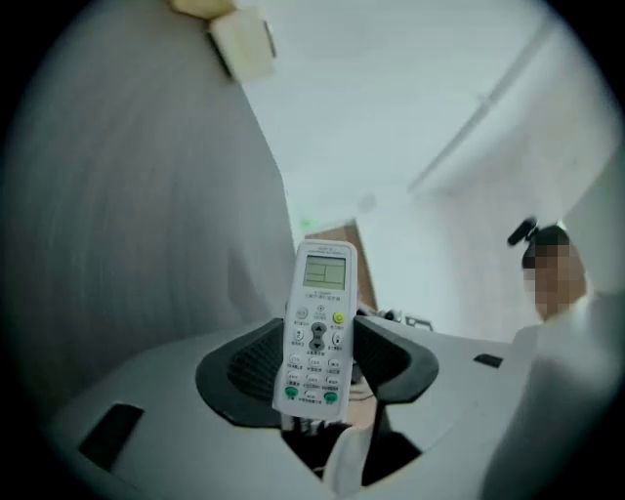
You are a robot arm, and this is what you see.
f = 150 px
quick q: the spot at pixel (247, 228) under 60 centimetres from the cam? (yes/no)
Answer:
Yes
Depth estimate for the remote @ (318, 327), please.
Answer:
9.0 centimetres
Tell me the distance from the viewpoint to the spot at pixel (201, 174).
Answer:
15.6 centimetres
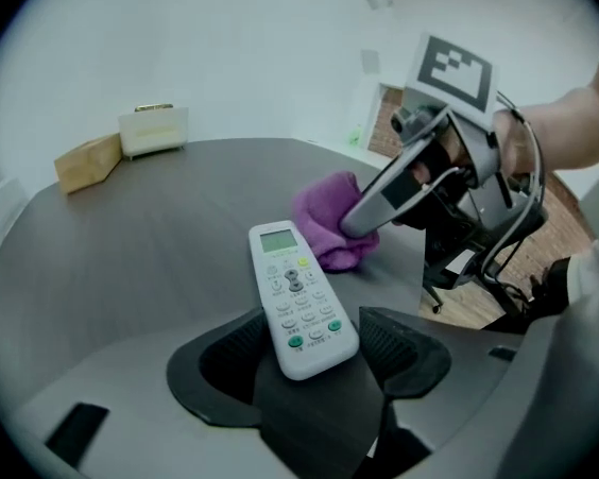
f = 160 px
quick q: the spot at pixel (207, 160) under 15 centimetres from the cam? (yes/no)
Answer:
No
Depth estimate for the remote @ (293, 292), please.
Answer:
9.9 centimetres
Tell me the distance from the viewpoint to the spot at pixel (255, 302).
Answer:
11.6 centimetres
